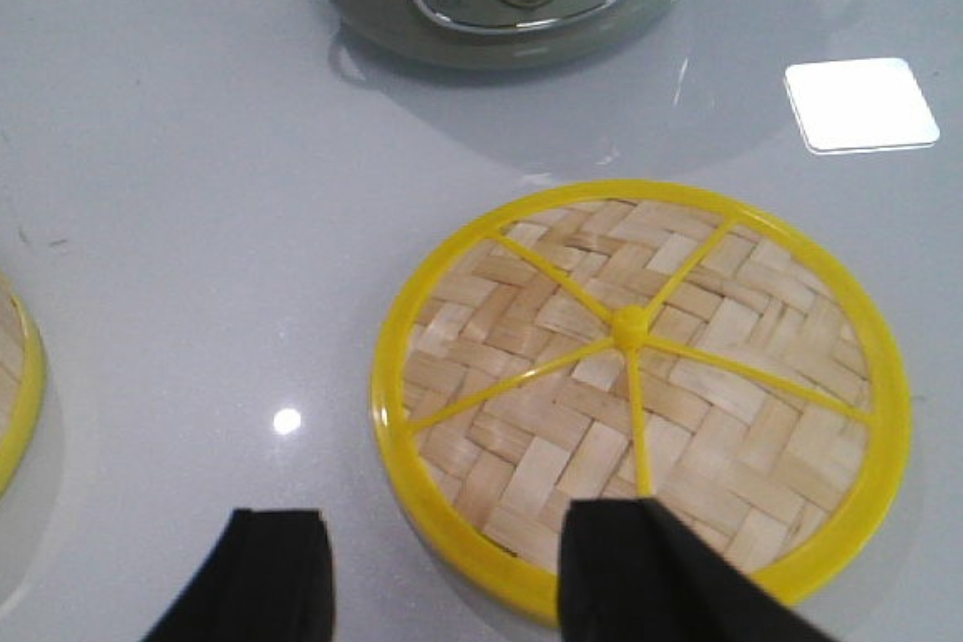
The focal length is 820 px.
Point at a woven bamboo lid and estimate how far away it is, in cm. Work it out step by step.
Position in the image: (610, 337)
Endpoints: (373, 418), (901, 375)
Apparent size = √((901 − 373)² + (418 − 375)²) = 530 px
Actual size ≈ 21.6 cm
Depth = focal length × actual size ÷ apparent size = 820 × 21.6 ÷ 530 = 33.4 cm
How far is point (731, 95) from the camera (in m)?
0.466
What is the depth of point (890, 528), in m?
0.319
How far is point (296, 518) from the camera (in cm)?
10.2
